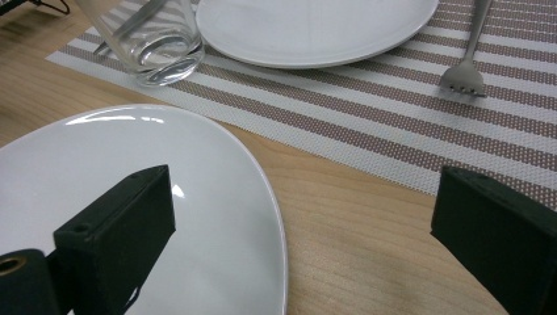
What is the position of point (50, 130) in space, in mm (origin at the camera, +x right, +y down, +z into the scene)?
(-141, -17, 175)

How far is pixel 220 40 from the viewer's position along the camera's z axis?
0.735 ft

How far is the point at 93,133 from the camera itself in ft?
0.586

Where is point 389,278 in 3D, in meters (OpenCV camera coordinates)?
(0.050, 0.054, 0.126)

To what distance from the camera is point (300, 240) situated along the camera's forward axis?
14.1 cm

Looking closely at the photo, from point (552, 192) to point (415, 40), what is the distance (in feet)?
0.446

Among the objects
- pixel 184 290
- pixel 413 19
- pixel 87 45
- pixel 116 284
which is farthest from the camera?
pixel 87 45

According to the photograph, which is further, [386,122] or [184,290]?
[386,122]

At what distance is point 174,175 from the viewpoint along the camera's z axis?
6.52 inches

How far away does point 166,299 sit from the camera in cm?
12.9

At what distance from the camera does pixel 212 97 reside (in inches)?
8.23

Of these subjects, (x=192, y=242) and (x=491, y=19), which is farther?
(x=491, y=19)

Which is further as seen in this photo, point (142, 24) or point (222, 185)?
point (142, 24)

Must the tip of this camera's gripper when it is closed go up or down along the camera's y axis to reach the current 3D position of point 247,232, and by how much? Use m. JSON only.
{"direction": "down", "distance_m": 0.028}

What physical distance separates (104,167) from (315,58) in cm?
15.4

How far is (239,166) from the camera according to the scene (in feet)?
0.478

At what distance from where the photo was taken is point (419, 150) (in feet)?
0.528

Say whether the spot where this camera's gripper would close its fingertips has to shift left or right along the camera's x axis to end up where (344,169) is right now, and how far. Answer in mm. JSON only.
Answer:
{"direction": "right", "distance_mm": 29}

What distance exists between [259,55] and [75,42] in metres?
0.210

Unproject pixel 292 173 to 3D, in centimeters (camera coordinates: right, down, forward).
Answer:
(0.8, 1.0, 16.3)

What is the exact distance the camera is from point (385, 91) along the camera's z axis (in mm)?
190

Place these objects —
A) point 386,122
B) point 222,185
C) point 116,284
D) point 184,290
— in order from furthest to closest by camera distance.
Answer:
point 386,122
point 222,185
point 184,290
point 116,284

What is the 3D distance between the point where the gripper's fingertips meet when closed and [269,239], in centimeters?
3.1

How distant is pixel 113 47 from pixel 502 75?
0.264m

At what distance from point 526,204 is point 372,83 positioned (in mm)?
144

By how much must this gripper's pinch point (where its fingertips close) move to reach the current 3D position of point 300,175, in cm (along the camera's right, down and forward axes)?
(0.4, 0.4, 5.0)

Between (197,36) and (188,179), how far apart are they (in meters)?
0.128
